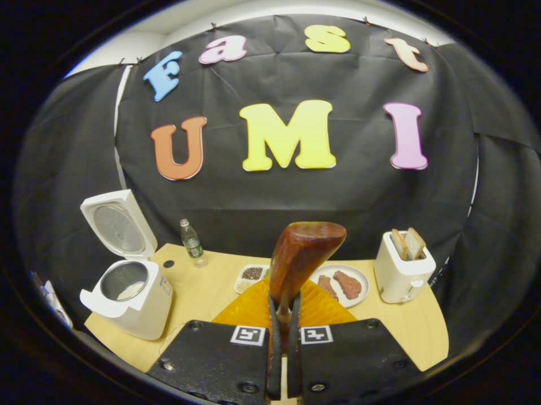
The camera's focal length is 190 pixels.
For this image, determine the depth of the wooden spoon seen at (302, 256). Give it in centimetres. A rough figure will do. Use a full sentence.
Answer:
Looking through the camera, the wooden spoon seen at (302, 256) is about 8 centimetres away.
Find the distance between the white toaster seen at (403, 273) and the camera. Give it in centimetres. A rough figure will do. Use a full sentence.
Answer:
The distance from the camera to the white toaster seen at (403, 273) is 32 centimetres.
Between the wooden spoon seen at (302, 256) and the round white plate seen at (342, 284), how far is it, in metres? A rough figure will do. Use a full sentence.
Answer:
The distance from the round white plate seen at (342, 284) to the wooden spoon seen at (302, 256) is 0.52 metres.
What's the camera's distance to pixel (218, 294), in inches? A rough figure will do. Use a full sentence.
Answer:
Seen from the camera, pixel (218, 294) lies at a depth of 20 inches.
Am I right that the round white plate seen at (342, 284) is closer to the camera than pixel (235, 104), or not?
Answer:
Yes.
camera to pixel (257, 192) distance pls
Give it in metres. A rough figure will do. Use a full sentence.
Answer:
Pixel (257, 192) lies at roughly 0.73 metres from the camera.
